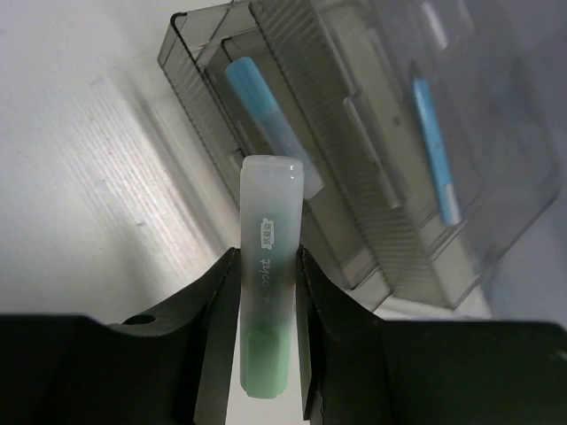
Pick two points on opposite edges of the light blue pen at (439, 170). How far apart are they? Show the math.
Real span ≈ 12.7 cm
Opposite edges: (418, 78), (453, 225)
Span in the image = sqrt((453 - 418)^2 + (225 - 78)^2) = 151 px
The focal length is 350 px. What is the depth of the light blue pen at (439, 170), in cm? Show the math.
Distance from the camera = focal length * real span / span in the image = 350 * 12.7 / 151 = 29.4 cm
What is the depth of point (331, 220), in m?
0.30
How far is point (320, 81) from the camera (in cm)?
21.3
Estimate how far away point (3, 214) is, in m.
0.24
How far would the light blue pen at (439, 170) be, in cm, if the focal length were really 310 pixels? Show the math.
Distance from the camera = focal length * real span / span in the image = 310 * 12.7 / 151 = 26.1 cm
